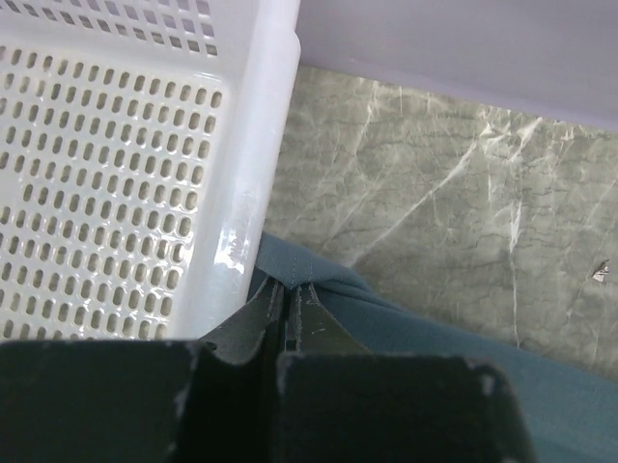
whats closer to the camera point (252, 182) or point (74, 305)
point (252, 182)
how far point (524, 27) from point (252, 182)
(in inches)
6.2 inches
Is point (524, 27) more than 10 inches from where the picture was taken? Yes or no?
no
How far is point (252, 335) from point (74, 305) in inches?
7.3 inches
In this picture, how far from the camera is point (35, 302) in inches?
8.6 inches
